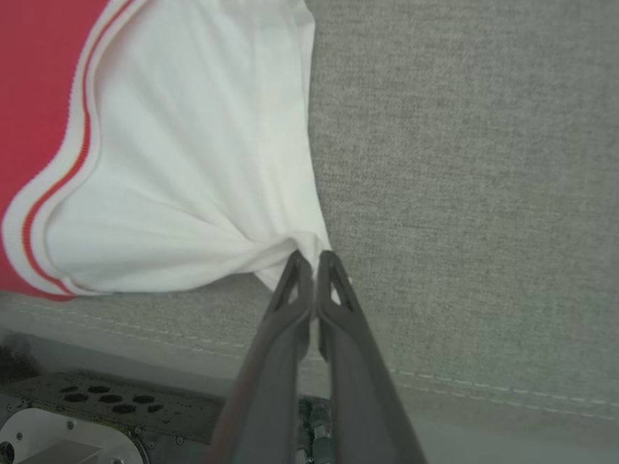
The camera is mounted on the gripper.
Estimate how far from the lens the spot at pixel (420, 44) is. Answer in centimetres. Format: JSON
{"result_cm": 11.3}

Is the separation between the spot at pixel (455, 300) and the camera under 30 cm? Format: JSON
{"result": true}

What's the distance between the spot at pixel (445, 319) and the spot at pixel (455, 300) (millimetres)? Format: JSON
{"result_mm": 8}

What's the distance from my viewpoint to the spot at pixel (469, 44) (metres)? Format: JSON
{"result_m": 0.110}

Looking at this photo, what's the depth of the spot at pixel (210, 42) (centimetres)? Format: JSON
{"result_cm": 13.1}

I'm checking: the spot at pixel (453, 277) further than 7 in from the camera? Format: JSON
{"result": false}

